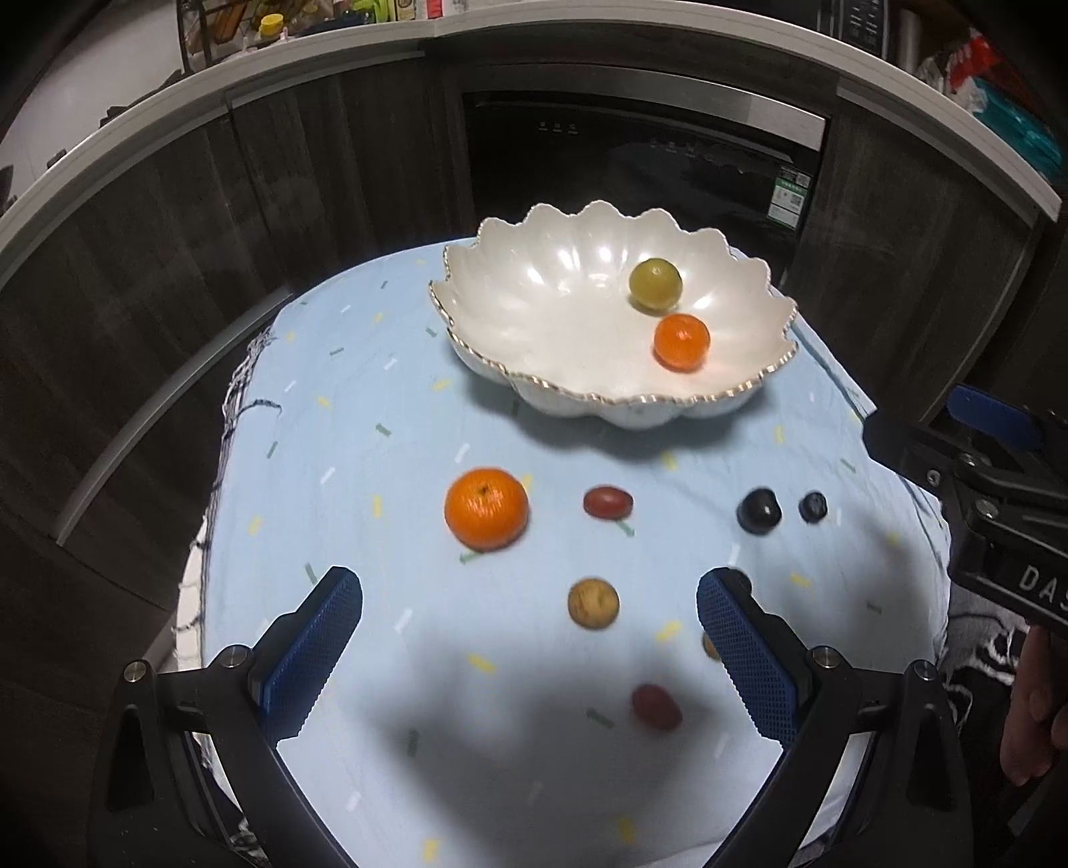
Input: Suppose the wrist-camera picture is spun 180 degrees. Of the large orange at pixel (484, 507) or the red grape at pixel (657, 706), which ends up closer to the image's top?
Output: the red grape
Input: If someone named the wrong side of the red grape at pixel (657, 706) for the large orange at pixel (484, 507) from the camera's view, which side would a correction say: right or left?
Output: left
